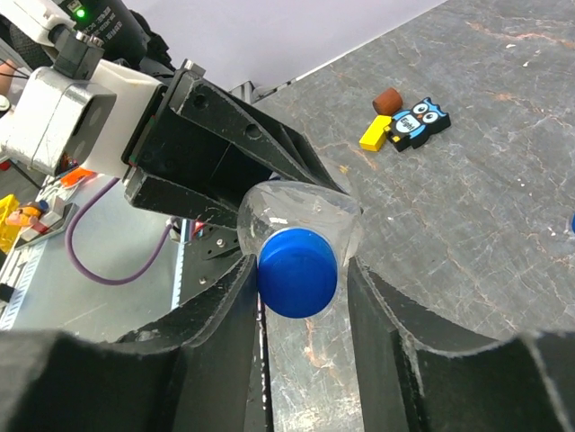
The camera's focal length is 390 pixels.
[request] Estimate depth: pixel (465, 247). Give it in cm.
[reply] Somewhere near 35.5 centimeters.
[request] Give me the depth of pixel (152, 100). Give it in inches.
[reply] It's 8.4 inches away.
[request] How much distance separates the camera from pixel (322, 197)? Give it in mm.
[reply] 194 millimeters from the camera.
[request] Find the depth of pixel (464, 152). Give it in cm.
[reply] Looks like 41.8 centimeters.
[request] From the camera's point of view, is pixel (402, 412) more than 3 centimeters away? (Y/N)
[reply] Y
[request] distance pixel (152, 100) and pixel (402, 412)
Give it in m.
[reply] Approximately 0.200 meters.
